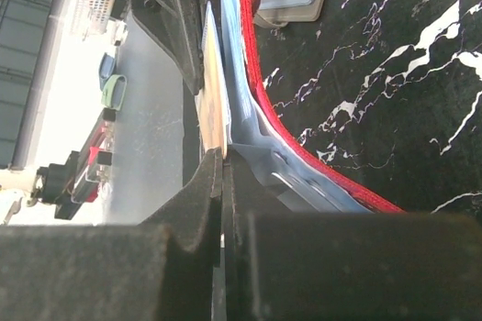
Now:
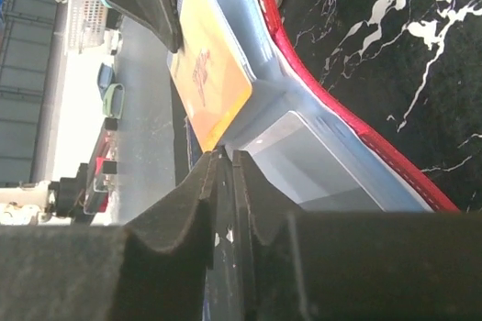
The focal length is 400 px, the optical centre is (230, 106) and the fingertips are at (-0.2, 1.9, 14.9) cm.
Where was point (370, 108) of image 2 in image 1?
[412, 129]
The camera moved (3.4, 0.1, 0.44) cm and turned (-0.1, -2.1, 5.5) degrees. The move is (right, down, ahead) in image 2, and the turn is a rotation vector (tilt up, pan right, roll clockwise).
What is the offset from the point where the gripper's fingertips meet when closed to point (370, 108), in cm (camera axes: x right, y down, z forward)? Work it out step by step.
Same point in image 1: (412, 129)
Lens distortion: small
With the camera's turn undone = (412, 129) rotated by (0.1, 2.1, -5.5) degrees = (431, 110)
Disparity in x = 431 - 370 = 61 px
Pixels from centre = 431 - 230 = 201 px
Depth = (focal length · move right - pixels from centre · move ahead) / disparity = (400 · 3.4 - 201 · 0.44) / 61 = (1360 - 88.44) / 61 = 1271.56 / 61 = 20.8 cm
Right of the camera = (x - centre x) · depth / focal length = (370 - 230) · 20.8 / 400 = 7.3 cm
Down from the camera = (y - centre y) · depth / focal length = (108 - 106) · 20.8 / 400 = 0.1 cm
From the fingertips = (right, down, depth) - fingertips = (7.3, 0.1, 20.8) - (-0.2, 1.9, 14.9) = (7.5, -1.8, 5.9) cm
Between the fingers? no
